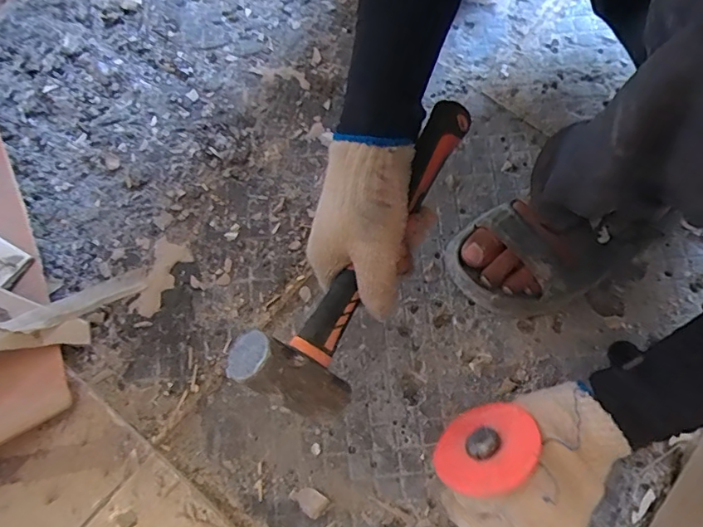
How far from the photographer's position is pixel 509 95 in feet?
1.821

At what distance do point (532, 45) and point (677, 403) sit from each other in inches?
16.84

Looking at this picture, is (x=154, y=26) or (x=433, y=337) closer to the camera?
(x=433, y=337)

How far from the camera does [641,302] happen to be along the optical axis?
485 mm

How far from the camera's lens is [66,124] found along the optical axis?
1.774ft

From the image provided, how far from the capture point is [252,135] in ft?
1.761

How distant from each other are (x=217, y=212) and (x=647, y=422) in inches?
16.68

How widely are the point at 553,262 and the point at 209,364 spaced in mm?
339

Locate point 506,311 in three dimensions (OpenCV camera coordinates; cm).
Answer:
(15.0, 4.7, 46.8)

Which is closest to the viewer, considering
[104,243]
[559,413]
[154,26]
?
[559,413]

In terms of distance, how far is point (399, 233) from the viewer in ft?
1.149

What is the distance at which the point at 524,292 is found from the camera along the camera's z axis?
1.524 ft

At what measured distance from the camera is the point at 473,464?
13.58 inches

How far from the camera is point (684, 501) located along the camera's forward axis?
1.317 ft

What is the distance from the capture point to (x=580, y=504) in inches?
13.24

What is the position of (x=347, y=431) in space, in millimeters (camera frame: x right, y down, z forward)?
(-4, 157, 453)

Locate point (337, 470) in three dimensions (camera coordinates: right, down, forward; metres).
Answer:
(-0.013, 0.189, 0.442)

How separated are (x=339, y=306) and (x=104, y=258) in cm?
27.7

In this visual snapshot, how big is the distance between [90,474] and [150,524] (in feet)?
0.232

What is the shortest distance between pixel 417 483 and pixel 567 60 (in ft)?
1.618

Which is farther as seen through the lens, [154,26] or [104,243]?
[154,26]

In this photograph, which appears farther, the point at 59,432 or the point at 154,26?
the point at 154,26

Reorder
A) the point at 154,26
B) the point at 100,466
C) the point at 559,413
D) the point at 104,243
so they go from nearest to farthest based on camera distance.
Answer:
the point at 559,413
the point at 100,466
the point at 104,243
the point at 154,26
